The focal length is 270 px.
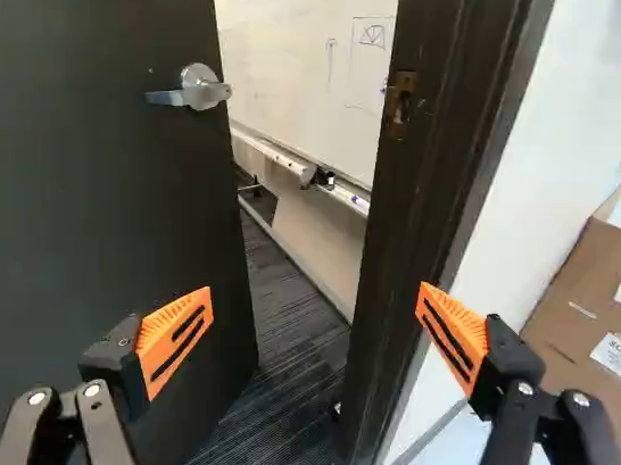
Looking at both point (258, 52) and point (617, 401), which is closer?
point (617, 401)

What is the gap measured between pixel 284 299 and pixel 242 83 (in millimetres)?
1148

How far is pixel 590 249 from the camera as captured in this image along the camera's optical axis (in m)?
0.745

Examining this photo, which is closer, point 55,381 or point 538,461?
point 55,381

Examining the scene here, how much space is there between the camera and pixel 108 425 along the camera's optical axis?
0.090 m

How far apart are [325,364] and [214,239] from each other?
28.23 inches

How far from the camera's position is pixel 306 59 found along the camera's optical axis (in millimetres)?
930

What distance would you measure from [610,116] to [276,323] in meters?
1.218

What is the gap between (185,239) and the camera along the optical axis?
23.19 inches

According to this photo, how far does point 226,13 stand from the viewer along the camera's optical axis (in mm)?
1361

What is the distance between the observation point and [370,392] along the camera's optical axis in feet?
1.743

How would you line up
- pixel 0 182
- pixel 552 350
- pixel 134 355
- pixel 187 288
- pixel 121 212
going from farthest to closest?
pixel 552 350 > pixel 187 288 > pixel 121 212 > pixel 0 182 > pixel 134 355

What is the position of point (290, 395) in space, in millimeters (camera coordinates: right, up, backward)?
(-70, -579, -969)

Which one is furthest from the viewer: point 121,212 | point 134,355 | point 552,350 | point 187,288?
point 552,350

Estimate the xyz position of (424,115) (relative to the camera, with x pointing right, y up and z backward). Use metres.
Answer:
(0.120, 0.123, -0.282)

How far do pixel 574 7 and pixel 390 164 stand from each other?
22.6cm

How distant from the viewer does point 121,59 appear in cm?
39.1

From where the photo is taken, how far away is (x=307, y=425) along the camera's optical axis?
0.895 meters

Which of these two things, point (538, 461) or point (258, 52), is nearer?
point (538, 461)

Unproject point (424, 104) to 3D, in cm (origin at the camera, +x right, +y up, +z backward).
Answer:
(11.8, 13.3, -27.8)

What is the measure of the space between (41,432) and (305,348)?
1.132 m

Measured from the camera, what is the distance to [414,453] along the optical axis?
2.608 feet

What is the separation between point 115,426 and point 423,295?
16.5 centimetres
